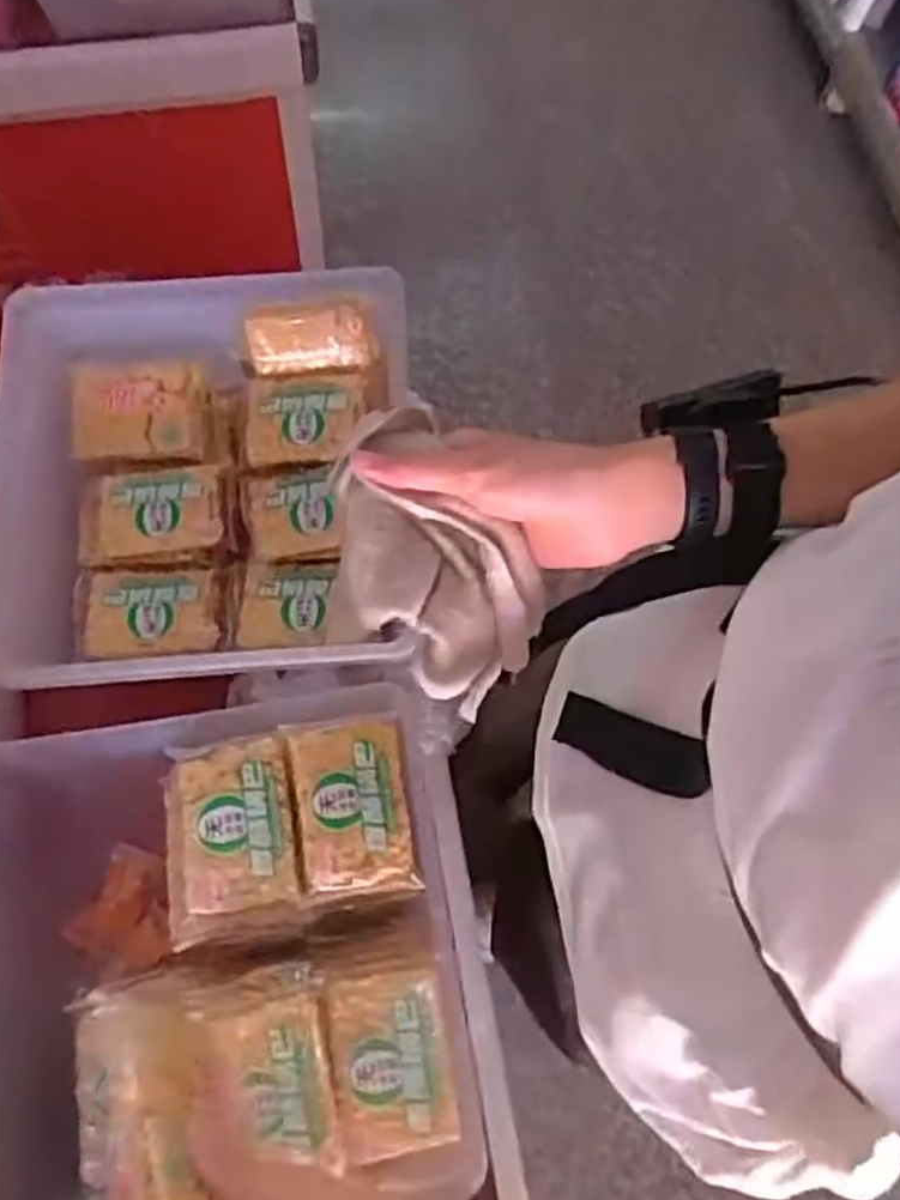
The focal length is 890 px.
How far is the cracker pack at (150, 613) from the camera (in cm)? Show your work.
Endpoints: (75, 616), (225, 612)
Actual size ≈ 11.5 cm
Size in the image = √((225 - 75)² + (616 - 612)²) = 150 px
Distance = focal length · actual size / size in the image = 890 · 11.5 / 150 = 68.2 cm
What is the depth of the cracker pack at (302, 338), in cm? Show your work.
Endpoints: (242, 344), (377, 334)
Actual size ≈ 10.8 cm
Size in the image = √((377 - 242)² + (344 - 334)²) = 135 px
Distance = focal length · actual size / size in the image = 890 · 10.8 / 135 = 71.2 cm
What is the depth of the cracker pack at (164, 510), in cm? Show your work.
Endpoints: (79, 522), (231, 511)
Actual size ≈ 11.9 cm
Size in the image = √((231 - 79)² + (522 - 511)²) = 152 px
Distance = focal length · actual size / size in the image = 890 · 11.9 / 152 = 69.7 cm
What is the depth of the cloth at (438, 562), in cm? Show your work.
Endpoints: (430, 408), (432, 699)
Actual size ≈ 15.2 cm
Size in the image = √((432 - 430)² + (699 - 408)²) = 291 px
Distance = focal length · actual size / size in the image = 890 · 15.2 / 291 = 46.5 cm
